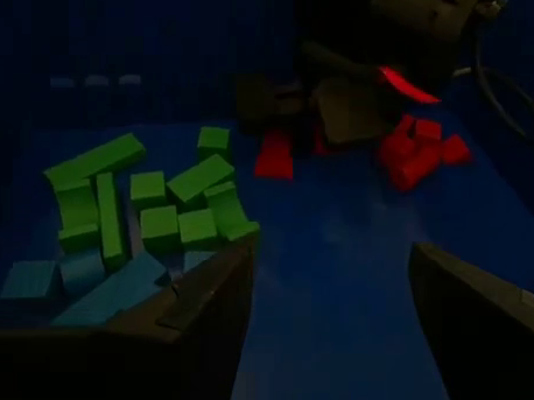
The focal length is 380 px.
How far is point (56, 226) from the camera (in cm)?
33.4
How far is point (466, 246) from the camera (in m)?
0.369
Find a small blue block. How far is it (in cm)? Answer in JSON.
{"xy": [29, 282], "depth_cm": 27.1}
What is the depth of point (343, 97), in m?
0.317
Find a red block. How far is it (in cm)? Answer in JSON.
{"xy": [415, 168], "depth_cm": 40.3}
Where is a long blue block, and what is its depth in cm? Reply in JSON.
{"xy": [127, 288], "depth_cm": 28.6}
